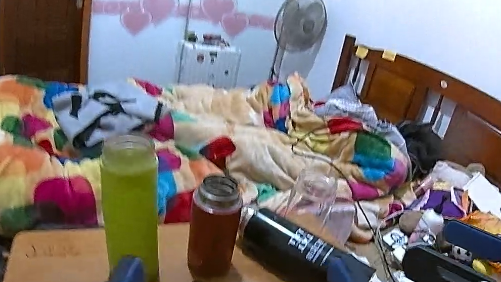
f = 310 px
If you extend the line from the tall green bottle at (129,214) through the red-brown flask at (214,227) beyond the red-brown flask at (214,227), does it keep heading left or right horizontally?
Right.
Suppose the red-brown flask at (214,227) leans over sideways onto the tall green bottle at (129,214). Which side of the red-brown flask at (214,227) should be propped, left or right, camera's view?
Left.
